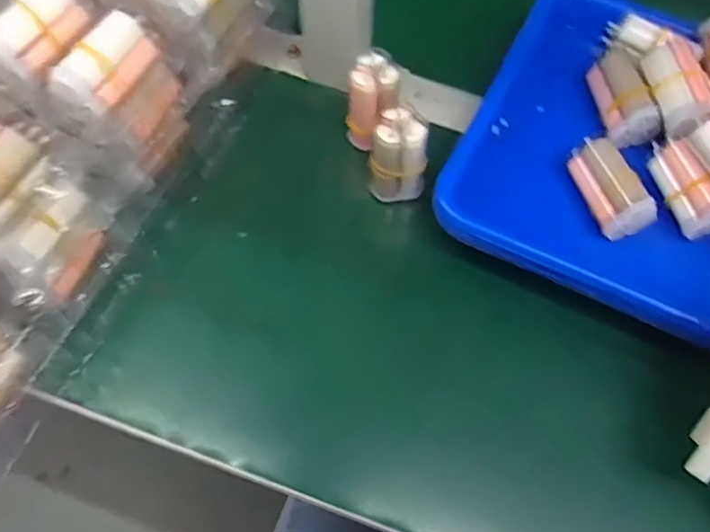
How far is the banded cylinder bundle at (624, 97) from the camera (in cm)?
44.6
